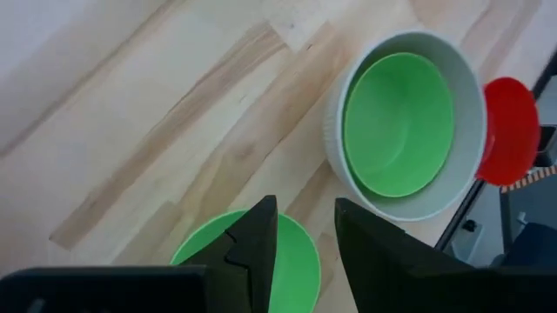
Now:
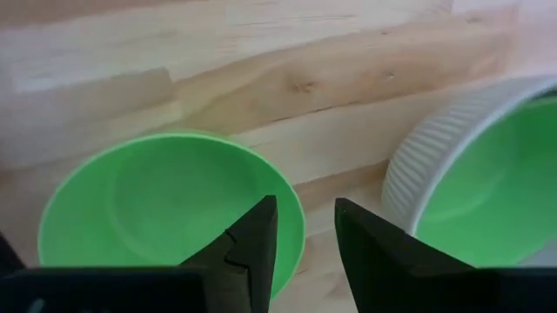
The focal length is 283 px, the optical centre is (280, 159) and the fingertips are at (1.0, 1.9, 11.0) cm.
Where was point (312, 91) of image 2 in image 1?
[254, 150]
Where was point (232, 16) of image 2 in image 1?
[183, 147]
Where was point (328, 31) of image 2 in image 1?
[238, 114]
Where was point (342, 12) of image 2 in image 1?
[238, 99]
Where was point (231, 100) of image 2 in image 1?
[213, 189]
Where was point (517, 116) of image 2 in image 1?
[373, 75]
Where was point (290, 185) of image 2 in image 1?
[282, 214]
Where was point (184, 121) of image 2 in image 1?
[197, 220]
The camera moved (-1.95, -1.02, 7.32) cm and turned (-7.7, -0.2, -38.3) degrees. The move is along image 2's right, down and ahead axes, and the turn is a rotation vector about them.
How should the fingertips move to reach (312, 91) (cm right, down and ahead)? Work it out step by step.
In image 1: (254, 150)
Lens distortion: small
Without the rotation = (254, 150) rotated by (7.7, 0.2, 38.3) degrees = (278, 100)
Shift in x = 278 - 312 = -34 px
Pixels from centre = 278 - 280 = -2 px
Depth = (focal length · move right - pixels from centre · move ahead) / shift = (283 · (-1.95) - (-2) · 7.32) / (-34) = (-551.85 - (-14.64)) / (-34) = -537.21 / (-34) = 15.8 cm
Right of the camera = (x - centre x) · depth / focal length = (312 - 280) · 15.8 / 283 = 1.8 cm
Down from the camera = (y - centre y) · depth / focal length = (91 - 159) · 15.8 / 283 = -3.8 cm
Offset = (right, down, depth) - fingertips = (1.8, -3.8, 15.8) - (1.0, 1.9, 11.0) = (0.8, -5.7, 4.8) cm
If I closed now, would that point be between the fingertips? no
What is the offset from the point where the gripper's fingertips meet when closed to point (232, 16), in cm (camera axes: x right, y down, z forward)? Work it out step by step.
In image 1: (183, 147)
Lens distortion: small
Without the rotation = (183, 147) rotated by (7.7, 0.2, 38.3) degrees = (223, 52)
Shift in y = 52 - 16 = 36 px
Pixels from centre = 52 - 159 = -107 px
Depth = (focal length · move down - pixels from centre · move ahead) / shift = (283 · (-1.02) - (-107) · 7.32) / 36 = (-288.66 - (-783.24)) / 36 = 494.58 / 36 = 13.7 cm
Right of the camera = (x - centre x) · depth / focal length = (232 - 280) · 13.7 / 283 = -2.3 cm
Down from the camera = (y - centre y) · depth / focal length = (16 - 159) · 13.7 / 283 = -6.9 cm
Offset = (right, down, depth) - fingertips = (-2.3, -6.9, 13.7) - (1.0, 1.9, 11.0) = (-3.3, -8.8, 2.7) cm
If I closed now, would that point be between the fingertips? no
